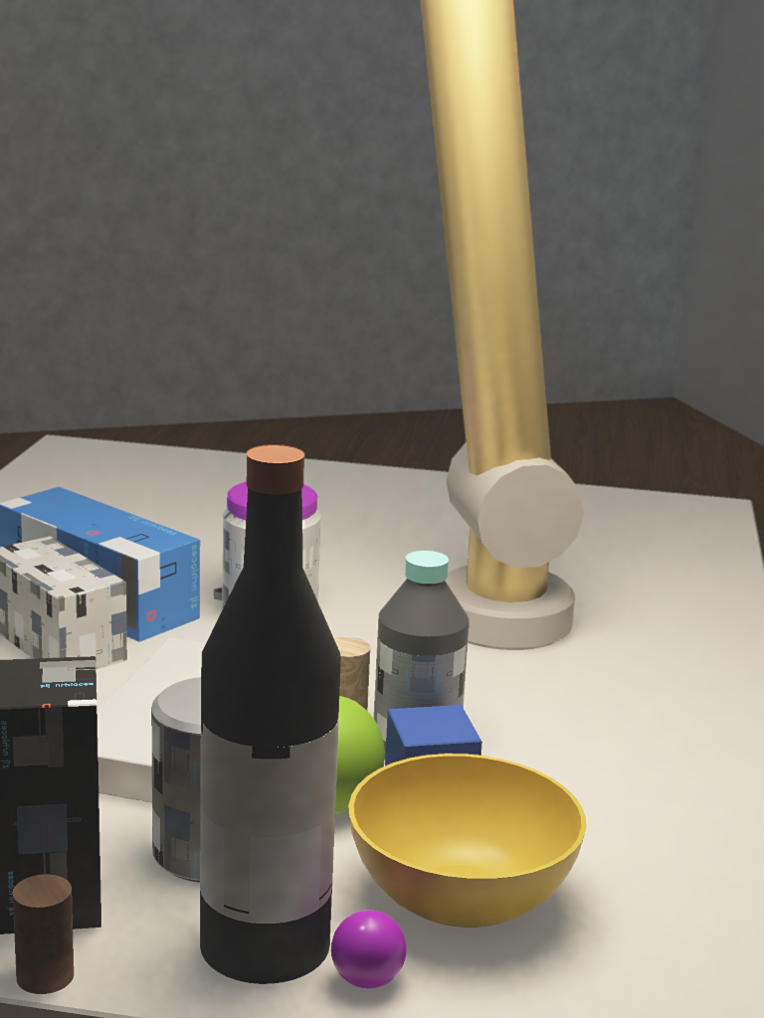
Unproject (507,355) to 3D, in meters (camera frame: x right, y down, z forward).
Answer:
(0.101, -0.123, 1.232)

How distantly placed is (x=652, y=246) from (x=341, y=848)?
421.0cm

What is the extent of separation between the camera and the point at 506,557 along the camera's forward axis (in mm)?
1276

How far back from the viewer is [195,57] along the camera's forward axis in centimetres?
430.4

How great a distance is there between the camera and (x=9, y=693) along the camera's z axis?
866 mm

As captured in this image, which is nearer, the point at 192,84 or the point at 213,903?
the point at 213,903

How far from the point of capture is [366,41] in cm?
444.6

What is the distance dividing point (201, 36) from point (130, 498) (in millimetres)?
2987

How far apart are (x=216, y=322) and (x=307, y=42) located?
2.783 ft

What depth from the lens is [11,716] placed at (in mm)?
852

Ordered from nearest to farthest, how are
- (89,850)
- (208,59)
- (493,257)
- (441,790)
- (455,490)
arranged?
(89,850) → (441,790) → (493,257) → (455,490) → (208,59)

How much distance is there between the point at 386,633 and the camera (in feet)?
3.556

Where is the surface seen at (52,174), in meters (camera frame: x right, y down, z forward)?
(-0.918, -0.931, 4.283)

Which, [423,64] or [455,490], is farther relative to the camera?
[423,64]

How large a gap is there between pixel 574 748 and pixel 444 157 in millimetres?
461

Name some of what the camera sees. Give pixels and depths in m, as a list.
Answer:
- box (117, 550): 1.275 m
- bowl (466, 836): 0.996 m

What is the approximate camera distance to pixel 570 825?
0.953m

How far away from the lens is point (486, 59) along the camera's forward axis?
45.16 inches
